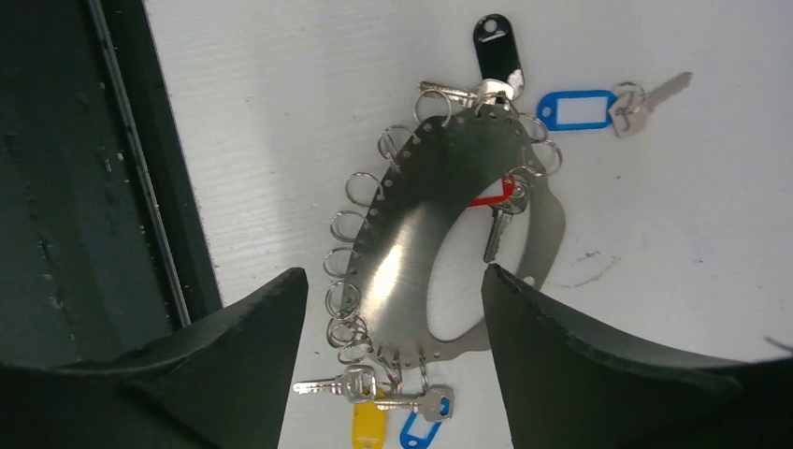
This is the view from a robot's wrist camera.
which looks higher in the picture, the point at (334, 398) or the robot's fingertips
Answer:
the robot's fingertips
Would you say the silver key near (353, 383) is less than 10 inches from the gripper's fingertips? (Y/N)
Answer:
Y
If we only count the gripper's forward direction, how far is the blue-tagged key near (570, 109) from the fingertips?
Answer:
about 4.8 inches
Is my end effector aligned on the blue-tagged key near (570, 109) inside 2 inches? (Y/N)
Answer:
N
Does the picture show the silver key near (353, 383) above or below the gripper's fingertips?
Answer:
below
